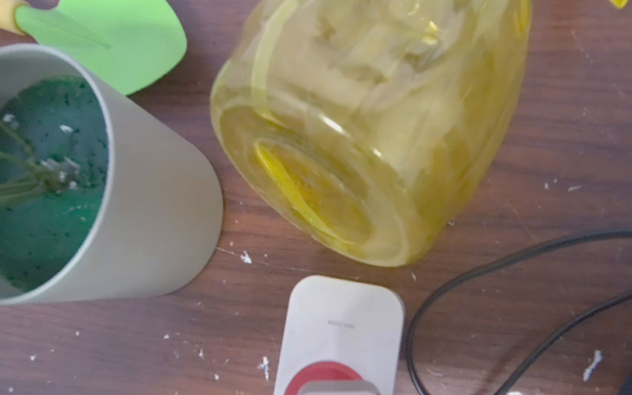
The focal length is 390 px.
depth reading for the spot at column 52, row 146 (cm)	15.4
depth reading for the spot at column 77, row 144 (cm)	15.2
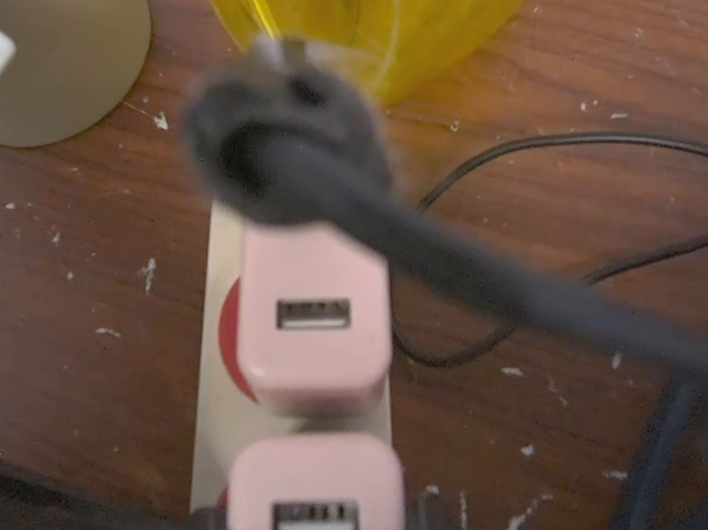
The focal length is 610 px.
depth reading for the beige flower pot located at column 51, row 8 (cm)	15.1
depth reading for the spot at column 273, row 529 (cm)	7.6
